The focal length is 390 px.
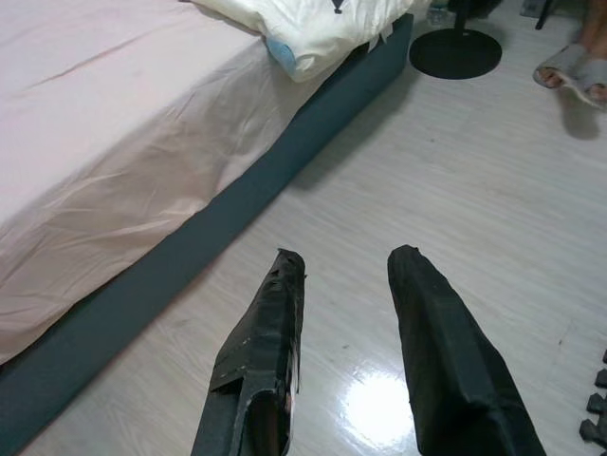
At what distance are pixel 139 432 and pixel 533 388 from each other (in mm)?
736

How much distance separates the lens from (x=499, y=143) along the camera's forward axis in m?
1.060

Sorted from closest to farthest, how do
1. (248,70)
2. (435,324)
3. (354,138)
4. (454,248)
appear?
(435,324), (248,70), (454,248), (354,138)

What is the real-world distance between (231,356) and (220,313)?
81.1cm

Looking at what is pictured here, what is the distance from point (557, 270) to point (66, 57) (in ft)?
3.626

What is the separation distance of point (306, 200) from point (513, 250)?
1.642ft

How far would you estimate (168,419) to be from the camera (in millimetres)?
733

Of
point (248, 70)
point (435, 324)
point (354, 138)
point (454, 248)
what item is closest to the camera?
point (435, 324)

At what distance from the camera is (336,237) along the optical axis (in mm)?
933

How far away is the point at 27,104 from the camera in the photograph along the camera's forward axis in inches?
26.17

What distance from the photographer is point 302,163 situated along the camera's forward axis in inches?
40.73

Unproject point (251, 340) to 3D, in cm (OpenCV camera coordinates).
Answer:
(-1.0, 2.0, 6.9)

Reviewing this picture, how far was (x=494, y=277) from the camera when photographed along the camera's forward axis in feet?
2.783

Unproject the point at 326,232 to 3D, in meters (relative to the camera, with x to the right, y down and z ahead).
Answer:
(0.046, 0.010, 0.942)

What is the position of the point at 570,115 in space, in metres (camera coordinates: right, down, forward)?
(0.746, -0.320, 1.097)

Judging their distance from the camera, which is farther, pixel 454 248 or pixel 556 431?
pixel 454 248

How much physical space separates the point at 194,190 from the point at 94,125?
19.7 centimetres

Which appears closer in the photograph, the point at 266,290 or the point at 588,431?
the point at 266,290

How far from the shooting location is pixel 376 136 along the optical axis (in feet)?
3.678

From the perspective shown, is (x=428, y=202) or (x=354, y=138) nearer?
(x=428, y=202)

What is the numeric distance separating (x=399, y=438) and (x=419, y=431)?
69.3cm

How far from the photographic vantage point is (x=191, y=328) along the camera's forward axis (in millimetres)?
832

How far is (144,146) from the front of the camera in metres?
0.625
